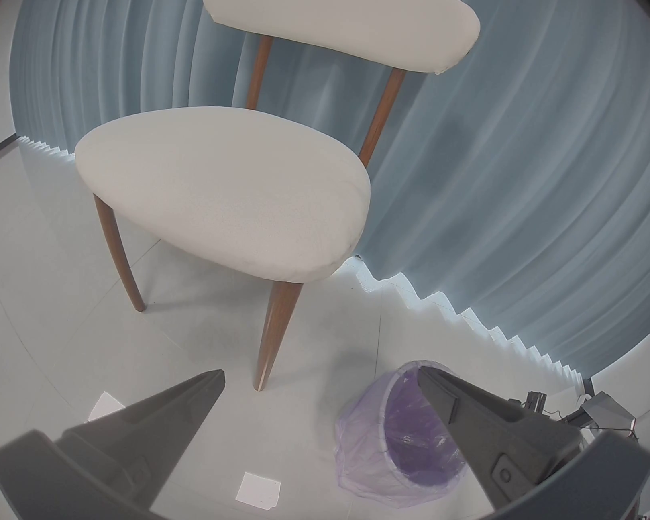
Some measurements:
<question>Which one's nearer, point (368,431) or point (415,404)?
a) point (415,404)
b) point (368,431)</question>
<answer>b</answer>
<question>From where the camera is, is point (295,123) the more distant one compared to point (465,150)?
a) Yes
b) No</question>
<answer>b</answer>
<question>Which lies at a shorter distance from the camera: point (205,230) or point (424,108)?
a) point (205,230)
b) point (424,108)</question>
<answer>a</answer>
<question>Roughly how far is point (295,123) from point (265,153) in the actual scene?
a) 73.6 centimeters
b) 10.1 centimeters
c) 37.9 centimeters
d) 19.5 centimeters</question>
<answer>d</answer>
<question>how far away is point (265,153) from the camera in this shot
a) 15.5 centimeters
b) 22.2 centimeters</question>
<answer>b</answer>
